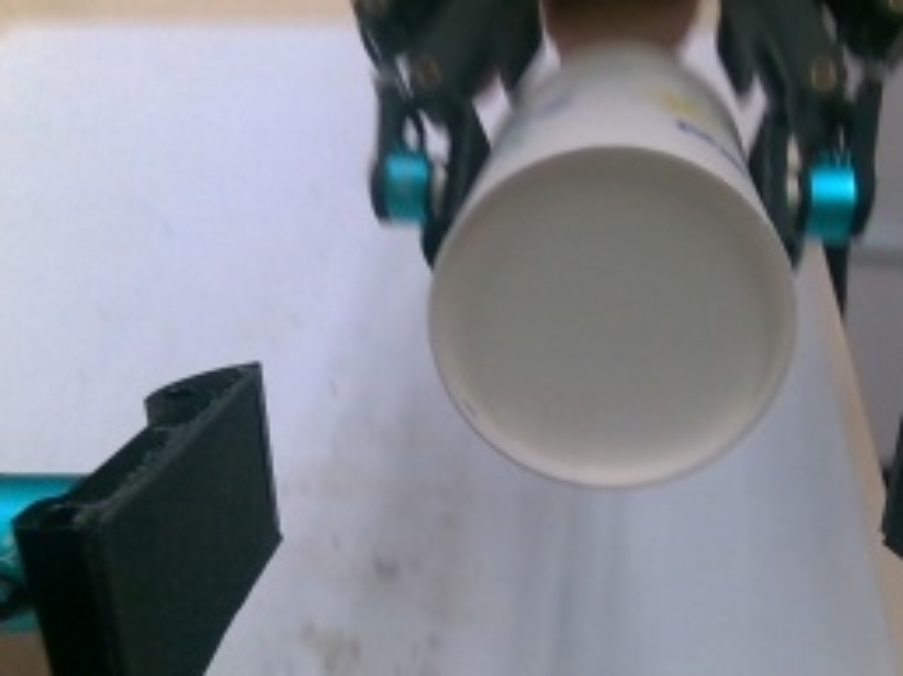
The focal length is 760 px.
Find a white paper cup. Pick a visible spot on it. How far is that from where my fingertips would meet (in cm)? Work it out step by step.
Where the fingertips would meet: at (576, 446), depth ≈ 11.4 cm
White paper cup: at (610, 299), depth ≈ 10.9 cm
Forward = object depth − fingertip depth = 10.9 − 11.4 = -0.5 cm
Right of the fingertips ≈ 0.5 cm
Down from the fingertips ≈ -2.1 cm
Straight-line distance = √(forward² + right² + down²) = √((-0.5)² + 0.5² + (-2.1)²) = 2.2 cm
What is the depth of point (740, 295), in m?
0.106
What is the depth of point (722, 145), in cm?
11.7
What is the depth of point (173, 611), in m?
0.077
